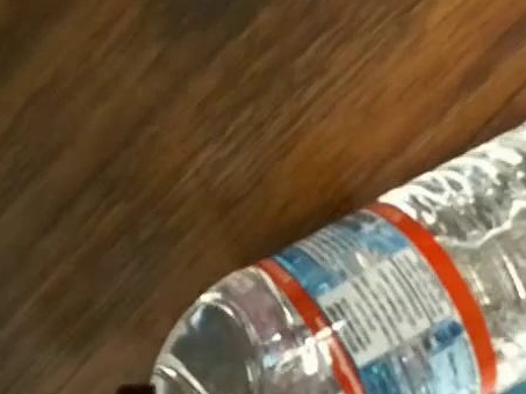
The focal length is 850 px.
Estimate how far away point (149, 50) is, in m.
0.193
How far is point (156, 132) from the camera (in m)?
0.207
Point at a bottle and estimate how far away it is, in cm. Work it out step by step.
Location: (346, 344)
Opposite edges: (410, 182), (516, 384)
Apparent span = √((516 - 410)² + (384 - 182)²) = 228 px
Actual span ≈ 6.0 cm
Distance from the camera = focal length · actual span / apparent span = 850 · 6.0 / 228 = 22.4 cm
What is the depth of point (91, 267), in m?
0.225
